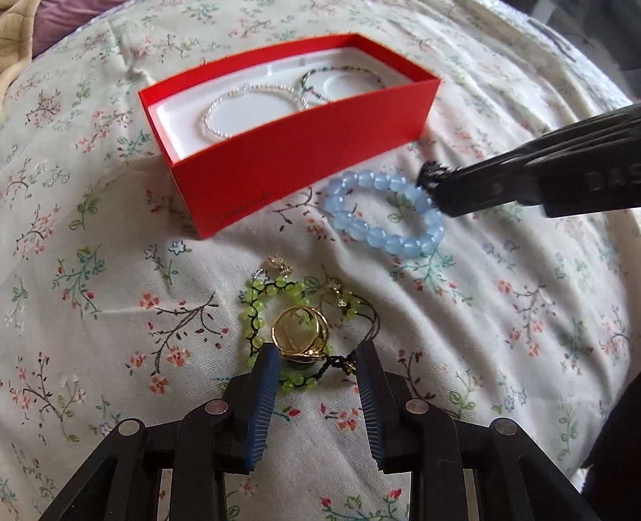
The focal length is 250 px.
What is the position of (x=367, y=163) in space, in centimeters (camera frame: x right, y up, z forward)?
(3.2, 7.3, 19.0)

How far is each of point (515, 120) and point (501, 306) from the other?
0.23m

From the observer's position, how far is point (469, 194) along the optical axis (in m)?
0.12

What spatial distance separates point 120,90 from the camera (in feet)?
0.69

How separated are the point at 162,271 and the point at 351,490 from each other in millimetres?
149

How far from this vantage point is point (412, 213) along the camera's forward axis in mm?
179

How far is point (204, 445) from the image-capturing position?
0.06 metres

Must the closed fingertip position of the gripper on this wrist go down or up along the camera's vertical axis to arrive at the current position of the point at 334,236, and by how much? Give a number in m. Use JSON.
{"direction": "up", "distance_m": 0.053}

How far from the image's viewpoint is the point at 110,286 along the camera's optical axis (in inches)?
5.42

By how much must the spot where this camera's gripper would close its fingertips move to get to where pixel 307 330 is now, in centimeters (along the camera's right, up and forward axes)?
(-0.6, 0.5, 1.1)

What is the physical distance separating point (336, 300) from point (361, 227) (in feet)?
0.15

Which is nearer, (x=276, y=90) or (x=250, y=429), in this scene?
(x=250, y=429)

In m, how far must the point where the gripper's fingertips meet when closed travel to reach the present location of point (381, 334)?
0.03

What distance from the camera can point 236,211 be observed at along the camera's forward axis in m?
0.16

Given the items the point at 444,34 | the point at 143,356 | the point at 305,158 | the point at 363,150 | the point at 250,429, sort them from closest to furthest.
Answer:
1. the point at 250,429
2. the point at 143,356
3. the point at 305,158
4. the point at 363,150
5. the point at 444,34

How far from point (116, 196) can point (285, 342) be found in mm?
150

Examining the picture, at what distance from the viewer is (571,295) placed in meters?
0.16

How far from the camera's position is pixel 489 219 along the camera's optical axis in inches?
7.21

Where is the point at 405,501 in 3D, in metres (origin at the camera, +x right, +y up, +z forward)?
(0.042, -0.116, 0.108)

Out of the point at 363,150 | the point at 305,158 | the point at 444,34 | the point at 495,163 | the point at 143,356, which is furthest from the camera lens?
the point at 444,34

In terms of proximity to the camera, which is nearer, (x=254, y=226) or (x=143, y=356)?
(x=143, y=356)

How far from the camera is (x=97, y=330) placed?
127 mm

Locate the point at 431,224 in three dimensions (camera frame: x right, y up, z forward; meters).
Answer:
(0.071, 0.029, 0.177)

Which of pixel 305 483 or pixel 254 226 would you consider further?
pixel 254 226

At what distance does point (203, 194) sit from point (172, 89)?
0.304 feet

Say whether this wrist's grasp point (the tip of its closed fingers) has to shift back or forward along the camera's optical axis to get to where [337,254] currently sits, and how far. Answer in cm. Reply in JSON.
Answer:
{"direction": "forward", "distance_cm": 3.0}

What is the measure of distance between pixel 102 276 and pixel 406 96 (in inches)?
8.51
